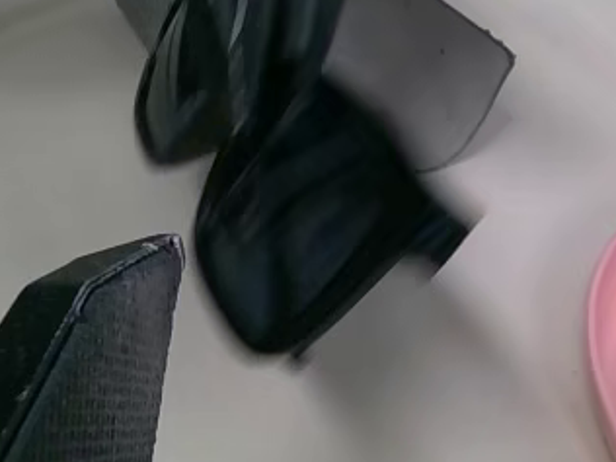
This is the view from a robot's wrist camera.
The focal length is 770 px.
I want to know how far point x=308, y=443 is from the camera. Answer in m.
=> I'd estimate 0.204 m.
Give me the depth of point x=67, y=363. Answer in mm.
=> Approximately 71 mm.
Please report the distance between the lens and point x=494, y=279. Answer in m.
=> The depth is 0.258 m.
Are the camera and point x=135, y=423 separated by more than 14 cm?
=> Nope
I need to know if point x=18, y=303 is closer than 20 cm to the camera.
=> Yep
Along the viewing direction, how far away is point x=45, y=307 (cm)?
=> Roughly 7.7 cm.
